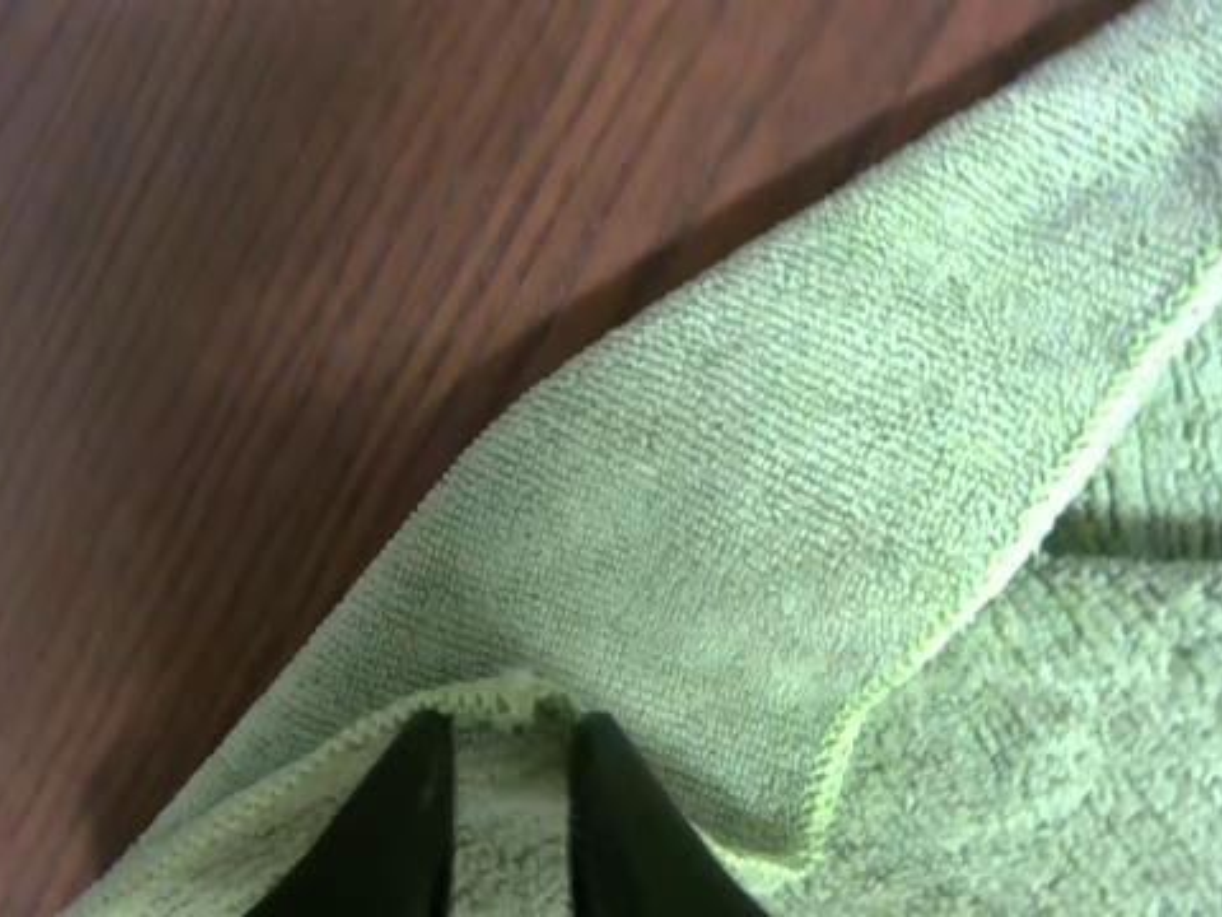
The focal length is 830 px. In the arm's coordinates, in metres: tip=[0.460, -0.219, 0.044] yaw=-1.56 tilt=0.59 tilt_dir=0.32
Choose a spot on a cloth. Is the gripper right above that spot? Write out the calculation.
Cloth: pixel (716, 551)
Going straight down, the gripper lands at: (529, 715)
Offset right in the picture ≈ 0.025 m
Offset up in the picture ≈ 0.024 m
Picture right, in the arm's axes = (cos(yaw), sin(yaw)) = (cos(-1.56), sin(-1.56)) = (0.011, -1.000)
Picture up, in the arm's axes = (-sin(yaw), cos(yaw)) = (1.000, 0.011)
Move = offset right * picture right + offset up * picture up = 0.025 * (0.011, -1.000) + 0.024 * (1.000, 0.011) = (0.024, -0.025) m
Goal = tip + move = (0.460, -0.219) + (0.024, -0.025) = (0.484, -0.244) m
Distance to move = sqrt(0.024^2 + (-0.025)^2) = 0.035 m
Lined up (within 0.02 m)? 0.035 >= 0.02, so no
